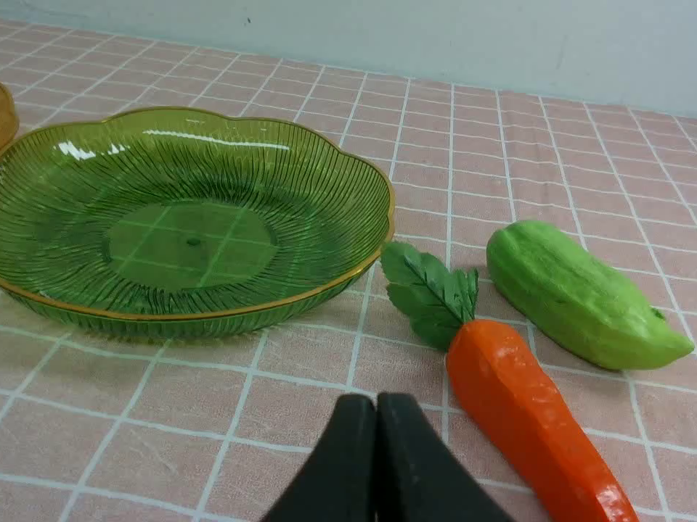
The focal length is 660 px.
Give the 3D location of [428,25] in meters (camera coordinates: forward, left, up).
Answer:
(0.719, -0.087, 0.256)

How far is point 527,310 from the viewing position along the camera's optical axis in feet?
1.247

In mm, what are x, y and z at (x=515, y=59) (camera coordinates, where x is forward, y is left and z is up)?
(728, -183, 222)

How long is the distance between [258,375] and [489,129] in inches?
16.17

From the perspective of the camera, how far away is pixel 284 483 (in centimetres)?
27.7

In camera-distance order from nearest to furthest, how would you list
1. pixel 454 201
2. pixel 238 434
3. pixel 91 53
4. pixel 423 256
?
pixel 238 434 < pixel 423 256 < pixel 454 201 < pixel 91 53

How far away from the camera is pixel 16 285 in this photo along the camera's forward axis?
337 millimetres

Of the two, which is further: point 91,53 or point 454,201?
point 91,53

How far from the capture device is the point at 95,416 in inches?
11.67

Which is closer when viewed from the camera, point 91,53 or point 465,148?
point 465,148

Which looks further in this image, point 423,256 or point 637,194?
point 637,194

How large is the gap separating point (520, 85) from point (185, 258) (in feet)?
1.605

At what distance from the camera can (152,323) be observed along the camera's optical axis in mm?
302

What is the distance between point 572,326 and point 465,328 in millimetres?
74

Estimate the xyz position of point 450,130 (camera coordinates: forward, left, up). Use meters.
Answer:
(0.632, -0.098, 0.125)

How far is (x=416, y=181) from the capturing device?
536 mm

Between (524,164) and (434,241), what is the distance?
17.0 centimetres

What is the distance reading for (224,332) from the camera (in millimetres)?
321

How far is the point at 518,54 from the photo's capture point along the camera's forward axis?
724mm

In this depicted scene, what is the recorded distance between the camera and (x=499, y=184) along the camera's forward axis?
21.36 inches

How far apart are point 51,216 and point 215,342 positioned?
0.150 meters

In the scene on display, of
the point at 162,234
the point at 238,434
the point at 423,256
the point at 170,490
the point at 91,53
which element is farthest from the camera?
the point at 91,53

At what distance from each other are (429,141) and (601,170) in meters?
0.154
